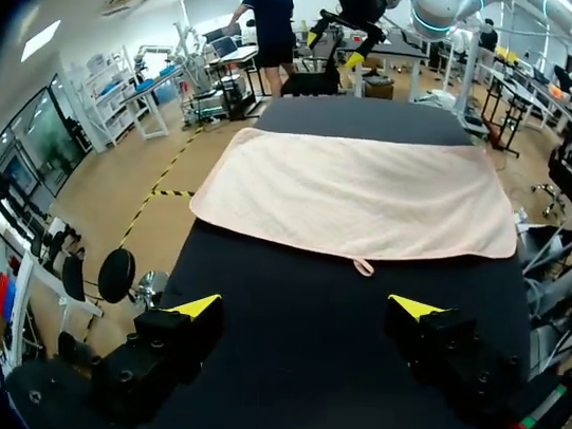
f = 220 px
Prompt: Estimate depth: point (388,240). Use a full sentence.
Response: Point (388,240) appears at a camera distance of 342 millimeters.

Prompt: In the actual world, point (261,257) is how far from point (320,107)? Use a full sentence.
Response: Taking depth into account, point (261,257) and point (320,107) are 533 millimeters apart.

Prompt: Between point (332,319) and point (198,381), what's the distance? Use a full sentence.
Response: Point (198,381) lies at a distance from point (332,319) of about 229 millimeters.

